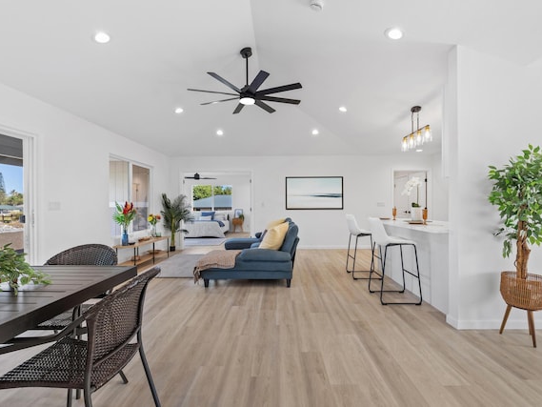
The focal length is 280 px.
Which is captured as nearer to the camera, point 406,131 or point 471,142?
point 471,142

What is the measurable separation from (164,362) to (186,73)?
3538 millimetres

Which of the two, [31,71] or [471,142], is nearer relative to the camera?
[471,142]

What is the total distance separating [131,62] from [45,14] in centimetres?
93

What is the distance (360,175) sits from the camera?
7241mm

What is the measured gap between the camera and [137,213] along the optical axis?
620 centimetres

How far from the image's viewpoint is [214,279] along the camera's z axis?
13.2ft

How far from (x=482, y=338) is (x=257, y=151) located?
5.80m

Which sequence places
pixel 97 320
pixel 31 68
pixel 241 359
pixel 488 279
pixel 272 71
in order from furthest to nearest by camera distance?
pixel 272 71 > pixel 31 68 > pixel 488 279 > pixel 241 359 > pixel 97 320

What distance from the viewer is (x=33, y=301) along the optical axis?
1.31 metres

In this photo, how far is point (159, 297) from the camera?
3550 millimetres

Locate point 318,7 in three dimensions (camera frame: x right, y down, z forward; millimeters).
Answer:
(430, -1765, 2493)

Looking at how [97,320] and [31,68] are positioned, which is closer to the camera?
[97,320]

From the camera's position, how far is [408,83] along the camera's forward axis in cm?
353

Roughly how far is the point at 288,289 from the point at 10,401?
276 cm

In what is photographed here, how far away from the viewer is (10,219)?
11.2 ft

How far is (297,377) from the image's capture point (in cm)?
188

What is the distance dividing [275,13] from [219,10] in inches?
23.1

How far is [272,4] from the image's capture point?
268 cm

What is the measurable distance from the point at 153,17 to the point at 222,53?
1.03 m

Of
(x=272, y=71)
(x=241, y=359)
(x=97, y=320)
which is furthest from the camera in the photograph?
(x=272, y=71)

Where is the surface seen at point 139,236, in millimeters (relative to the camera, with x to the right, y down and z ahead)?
(-2838, 721, 6101)

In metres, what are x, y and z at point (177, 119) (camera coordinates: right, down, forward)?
(-1.79, -1.61, 5.40)
